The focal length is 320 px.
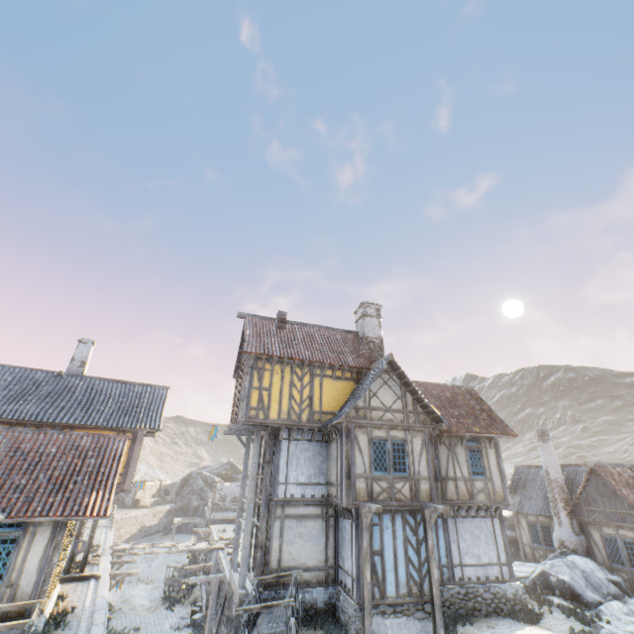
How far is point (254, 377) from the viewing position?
47.6ft

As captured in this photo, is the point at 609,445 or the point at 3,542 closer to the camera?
the point at 3,542

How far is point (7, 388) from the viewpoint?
666 inches

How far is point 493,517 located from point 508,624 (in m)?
3.71

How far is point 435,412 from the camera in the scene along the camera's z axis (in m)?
13.9

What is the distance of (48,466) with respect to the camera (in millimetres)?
12711

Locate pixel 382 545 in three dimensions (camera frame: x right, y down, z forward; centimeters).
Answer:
(247, 855, 1187)

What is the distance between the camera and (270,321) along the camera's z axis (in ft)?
59.5

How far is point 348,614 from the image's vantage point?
11.2m

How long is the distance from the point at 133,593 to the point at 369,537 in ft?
73.6

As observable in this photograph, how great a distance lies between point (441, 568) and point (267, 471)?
27.6 ft

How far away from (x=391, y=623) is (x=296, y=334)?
12.2 m

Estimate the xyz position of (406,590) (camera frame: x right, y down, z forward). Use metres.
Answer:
(3.25, 9.92, 11.48)

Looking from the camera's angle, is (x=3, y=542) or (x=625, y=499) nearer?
(x=3, y=542)

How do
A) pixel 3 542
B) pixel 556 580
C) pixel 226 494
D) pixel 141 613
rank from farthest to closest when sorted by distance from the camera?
pixel 226 494, pixel 141 613, pixel 556 580, pixel 3 542

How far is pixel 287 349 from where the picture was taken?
15711 millimetres

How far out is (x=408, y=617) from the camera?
11.1m

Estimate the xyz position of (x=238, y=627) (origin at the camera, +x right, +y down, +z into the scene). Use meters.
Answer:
(-2.85, 11.22, 11.45)

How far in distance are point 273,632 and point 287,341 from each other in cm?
1084

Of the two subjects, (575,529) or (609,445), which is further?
(609,445)

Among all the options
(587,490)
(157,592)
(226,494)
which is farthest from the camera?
(226,494)

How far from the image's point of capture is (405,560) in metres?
11.9

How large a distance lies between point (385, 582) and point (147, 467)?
6150 centimetres
